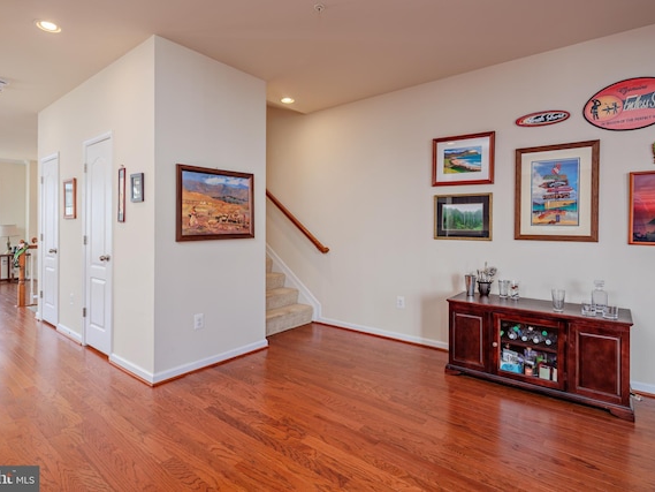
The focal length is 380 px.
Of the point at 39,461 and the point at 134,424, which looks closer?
the point at 39,461

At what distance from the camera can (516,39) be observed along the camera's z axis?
2983 mm

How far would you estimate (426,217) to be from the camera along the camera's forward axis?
394cm

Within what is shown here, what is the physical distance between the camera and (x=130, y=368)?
10.5ft

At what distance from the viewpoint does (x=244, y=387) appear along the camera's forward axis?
294 centimetres

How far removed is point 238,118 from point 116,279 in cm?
186

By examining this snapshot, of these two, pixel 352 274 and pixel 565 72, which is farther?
pixel 352 274

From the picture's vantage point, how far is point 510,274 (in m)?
3.43

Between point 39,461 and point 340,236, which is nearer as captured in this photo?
point 39,461

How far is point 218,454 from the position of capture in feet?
6.83

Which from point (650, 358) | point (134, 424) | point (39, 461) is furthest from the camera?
point (650, 358)

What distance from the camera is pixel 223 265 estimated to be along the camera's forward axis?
3505 millimetres

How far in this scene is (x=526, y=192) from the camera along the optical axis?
3307 mm

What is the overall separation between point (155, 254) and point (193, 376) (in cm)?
108

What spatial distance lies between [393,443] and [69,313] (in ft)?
12.8

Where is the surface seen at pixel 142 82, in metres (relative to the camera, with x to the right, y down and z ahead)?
(-1.51, -1.33, 3.06)

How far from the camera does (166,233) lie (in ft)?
9.99

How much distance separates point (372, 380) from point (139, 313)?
2.01m

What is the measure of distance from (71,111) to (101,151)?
39.1 inches

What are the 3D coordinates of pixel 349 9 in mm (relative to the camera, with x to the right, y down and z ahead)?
(149, -1623, 2582)

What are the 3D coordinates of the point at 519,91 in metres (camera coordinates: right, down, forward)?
(1.71, -1.37, 3.34)

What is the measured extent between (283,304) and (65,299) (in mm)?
2525

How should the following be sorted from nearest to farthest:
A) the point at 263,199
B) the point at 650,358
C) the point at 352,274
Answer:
the point at 650,358
the point at 263,199
the point at 352,274
